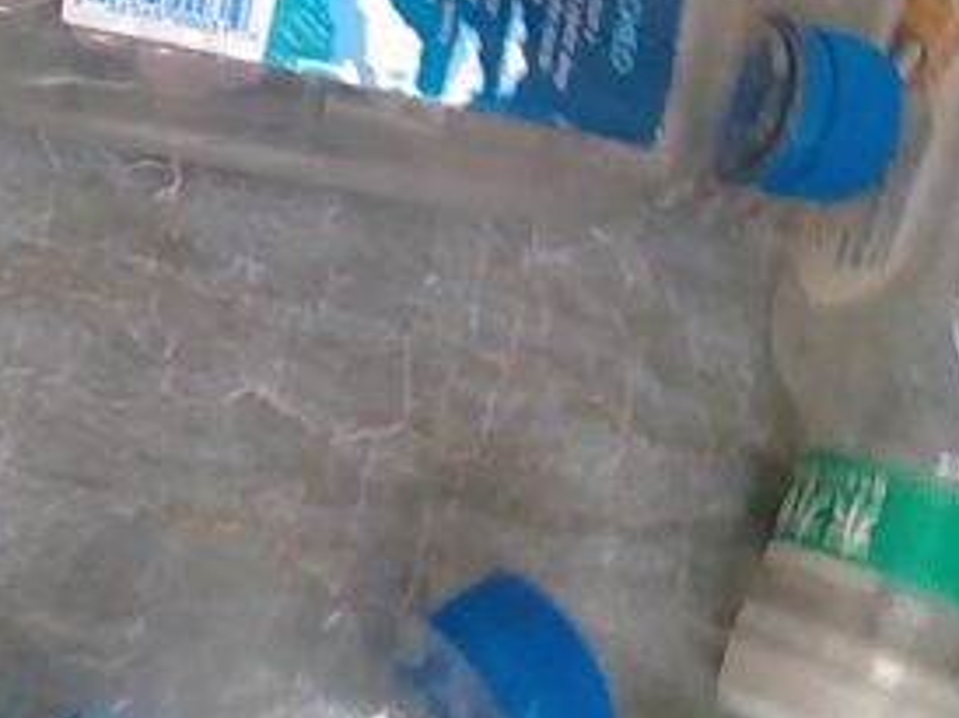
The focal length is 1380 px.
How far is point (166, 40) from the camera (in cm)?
18.8
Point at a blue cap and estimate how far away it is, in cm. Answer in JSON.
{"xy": [502, 621], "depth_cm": 20.8}
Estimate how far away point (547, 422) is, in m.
0.254
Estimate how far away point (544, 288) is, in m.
0.257
